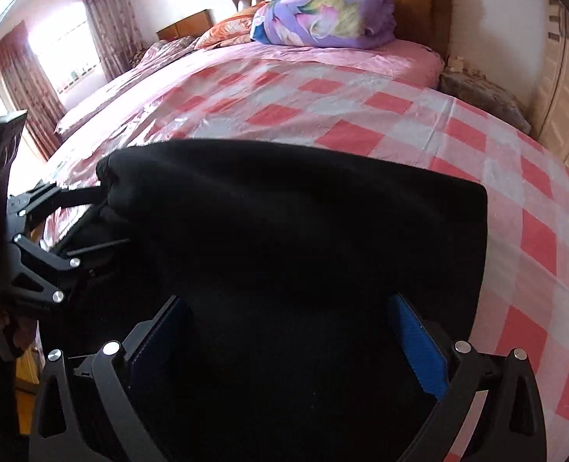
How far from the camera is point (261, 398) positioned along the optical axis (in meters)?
0.094

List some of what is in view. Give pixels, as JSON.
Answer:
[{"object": "wooden headboard", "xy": [421, 10]}, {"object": "cluttered nightstand", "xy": [479, 88]}]

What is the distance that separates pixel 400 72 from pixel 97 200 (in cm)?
89.1

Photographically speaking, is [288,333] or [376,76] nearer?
[288,333]

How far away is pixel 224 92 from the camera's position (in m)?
0.377

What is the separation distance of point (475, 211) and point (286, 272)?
13.3 cm

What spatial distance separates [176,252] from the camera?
0.135 metres

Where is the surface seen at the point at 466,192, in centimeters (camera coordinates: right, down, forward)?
(12.6, -2.7, 12.8)

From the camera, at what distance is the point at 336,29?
0.722 metres

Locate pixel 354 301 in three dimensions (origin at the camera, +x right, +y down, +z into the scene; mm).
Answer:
(35, 35, 111)

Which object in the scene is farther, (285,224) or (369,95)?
(369,95)

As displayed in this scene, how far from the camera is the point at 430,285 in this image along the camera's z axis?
10.9cm

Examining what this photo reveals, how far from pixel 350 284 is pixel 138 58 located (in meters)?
4.630

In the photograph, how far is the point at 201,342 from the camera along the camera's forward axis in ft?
0.358

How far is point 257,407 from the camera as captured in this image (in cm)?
9.1

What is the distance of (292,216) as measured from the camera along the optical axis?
0.129 meters

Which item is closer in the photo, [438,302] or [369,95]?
[438,302]

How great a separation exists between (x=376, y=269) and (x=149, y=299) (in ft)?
0.449
